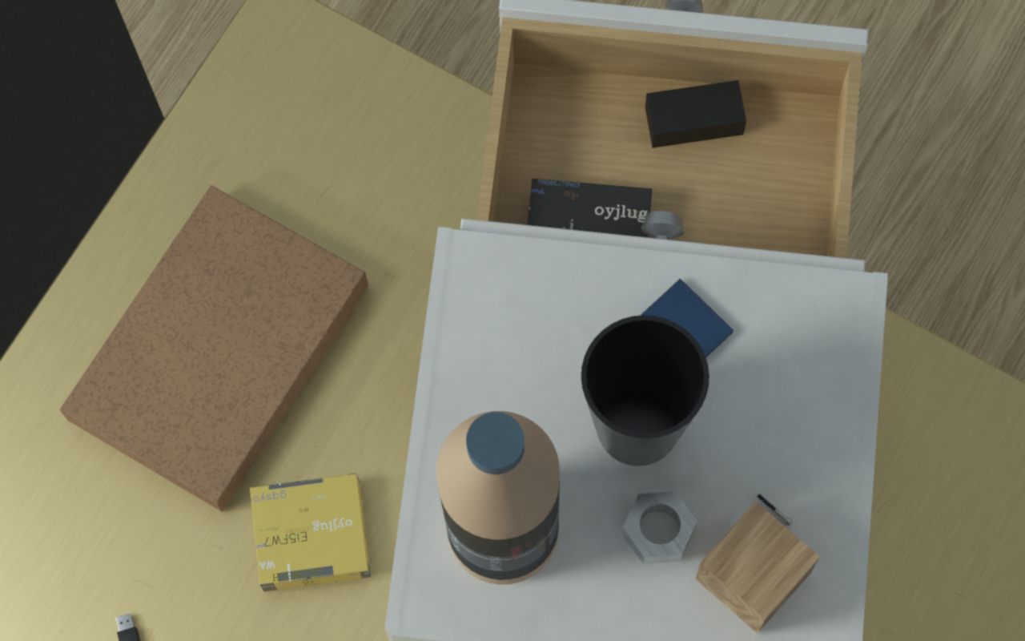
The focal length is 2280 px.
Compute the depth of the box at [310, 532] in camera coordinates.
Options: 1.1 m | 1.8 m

1.8 m

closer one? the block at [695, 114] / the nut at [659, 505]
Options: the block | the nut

the nut

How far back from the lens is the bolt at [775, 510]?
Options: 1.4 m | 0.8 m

1.4 m

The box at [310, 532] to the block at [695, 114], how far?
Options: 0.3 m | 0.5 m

0.5 m

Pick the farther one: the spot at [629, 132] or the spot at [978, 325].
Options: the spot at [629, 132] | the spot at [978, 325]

the spot at [978, 325]

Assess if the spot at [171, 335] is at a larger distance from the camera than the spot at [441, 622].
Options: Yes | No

Yes

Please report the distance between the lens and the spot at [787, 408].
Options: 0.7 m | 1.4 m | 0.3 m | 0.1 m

1.4 m

